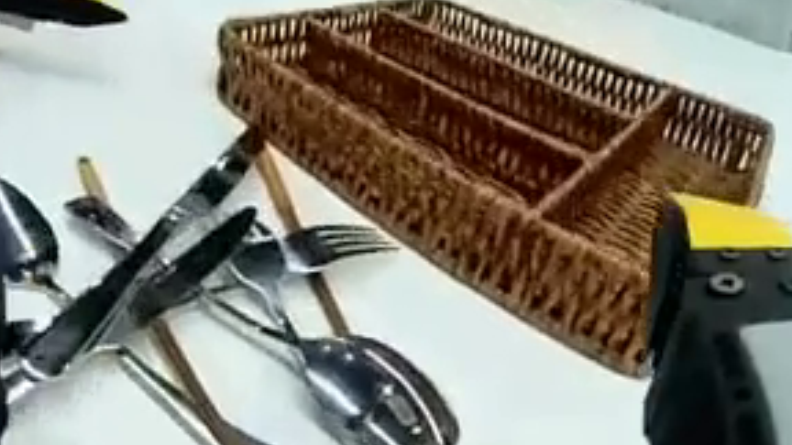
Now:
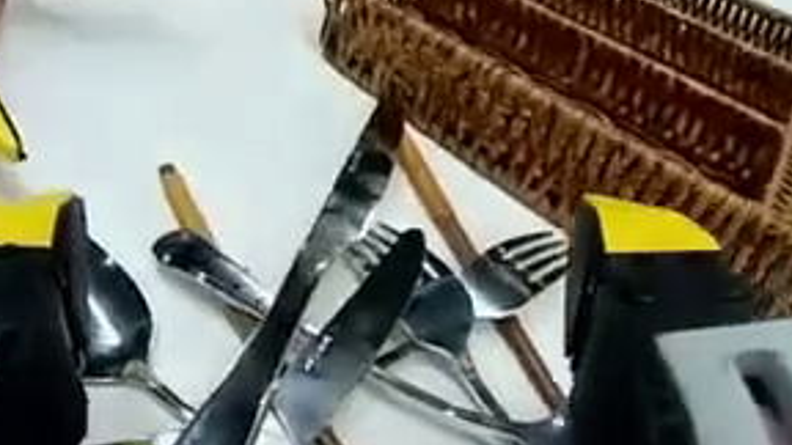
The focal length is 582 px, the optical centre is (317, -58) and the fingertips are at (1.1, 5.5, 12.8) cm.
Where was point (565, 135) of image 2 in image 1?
[394, 160]
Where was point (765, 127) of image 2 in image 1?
[572, 159]
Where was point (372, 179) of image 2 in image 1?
[231, 175]
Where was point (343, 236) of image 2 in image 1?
[200, 208]
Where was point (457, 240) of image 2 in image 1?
[291, 222]
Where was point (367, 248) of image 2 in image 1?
[215, 216]
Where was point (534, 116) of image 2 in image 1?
[372, 145]
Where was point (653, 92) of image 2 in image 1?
[478, 130]
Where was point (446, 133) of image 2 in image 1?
[300, 153]
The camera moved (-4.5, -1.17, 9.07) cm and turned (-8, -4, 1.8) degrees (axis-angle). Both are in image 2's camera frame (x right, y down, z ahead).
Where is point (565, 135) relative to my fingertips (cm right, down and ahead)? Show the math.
In image 1: (394, 160)
Lens distortion: too large to triangulate
Depth by eye ≈ 20.8 cm
Right of the camera ≈ 9.9 cm
Down from the camera ≈ 7.7 cm
Offset = (right, down, depth) - fingertips = (9.9, 7.7, 20.8) - (1.1, 5.5, 12.8) = (8.8, 2.2, 8.0) cm
Is that point where the fingertips would close? no
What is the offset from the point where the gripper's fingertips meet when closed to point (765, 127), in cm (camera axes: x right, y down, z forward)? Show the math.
In image 1: (572, 159)
Lens distortion: too large to triangulate
Depth by eye ≈ 20.3 cm
Right of the camera ≈ 21.1 cm
Down from the camera ≈ 8.7 cm
Offset = (right, down, depth) - fingertips = (21.1, 8.7, 20.3) - (1.1, 5.5, 12.8) = (20.0, 3.2, 7.5) cm
Is that point where the fingertips would close? no
